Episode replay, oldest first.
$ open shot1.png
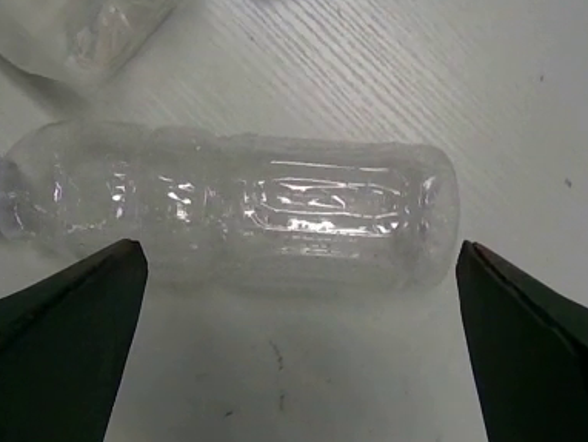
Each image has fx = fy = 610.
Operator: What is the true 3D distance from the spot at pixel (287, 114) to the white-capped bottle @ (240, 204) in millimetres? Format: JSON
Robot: {"value_mm": 47}
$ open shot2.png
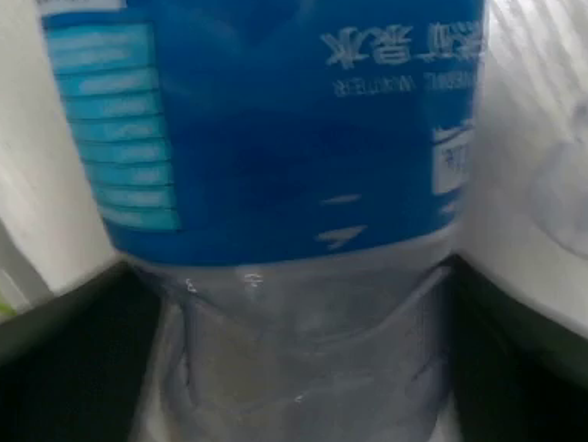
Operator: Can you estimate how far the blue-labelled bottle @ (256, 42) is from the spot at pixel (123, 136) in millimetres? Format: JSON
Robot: {"value_mm": 26}
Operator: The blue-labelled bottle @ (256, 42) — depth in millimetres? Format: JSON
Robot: {"value_mm": 89}
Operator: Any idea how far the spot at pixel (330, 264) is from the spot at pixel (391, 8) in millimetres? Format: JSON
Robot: {"value_mm": 43}
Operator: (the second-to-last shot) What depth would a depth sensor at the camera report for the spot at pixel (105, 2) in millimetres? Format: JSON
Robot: {"value_mm": 220}
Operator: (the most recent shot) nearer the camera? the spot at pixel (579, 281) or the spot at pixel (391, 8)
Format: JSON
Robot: {"value": "spot at pixel (391, 8)"}
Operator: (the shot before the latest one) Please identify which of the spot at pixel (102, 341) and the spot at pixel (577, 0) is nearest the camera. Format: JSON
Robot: {"value": "spot at pixel (102, 341)"}
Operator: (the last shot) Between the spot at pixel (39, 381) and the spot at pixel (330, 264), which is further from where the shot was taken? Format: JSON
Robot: {"value": "spot at pixel (330, 264)"}
